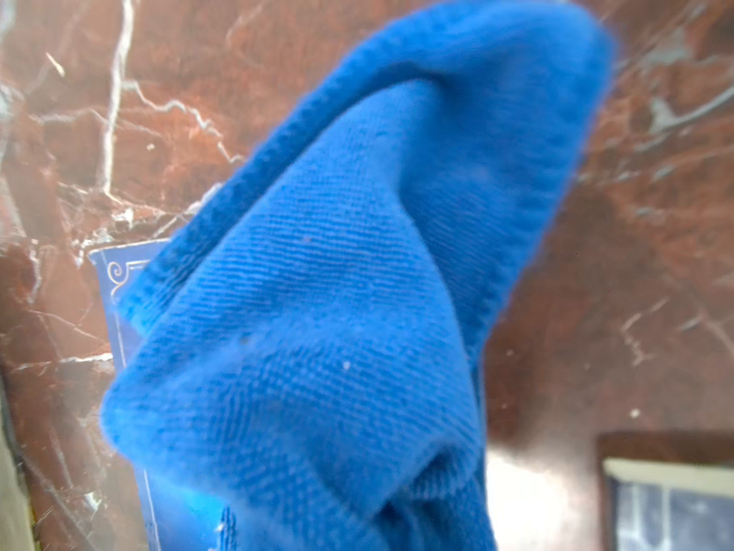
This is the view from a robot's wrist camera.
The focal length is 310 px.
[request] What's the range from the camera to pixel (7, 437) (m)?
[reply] 0.168 m
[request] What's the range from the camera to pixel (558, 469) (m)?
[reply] 0.091 m
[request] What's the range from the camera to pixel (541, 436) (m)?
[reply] 0.091 m
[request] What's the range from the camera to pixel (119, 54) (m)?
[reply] 0.114 m
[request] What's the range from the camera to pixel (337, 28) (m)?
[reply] 0.091 m
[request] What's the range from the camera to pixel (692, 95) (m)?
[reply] 0.073 m
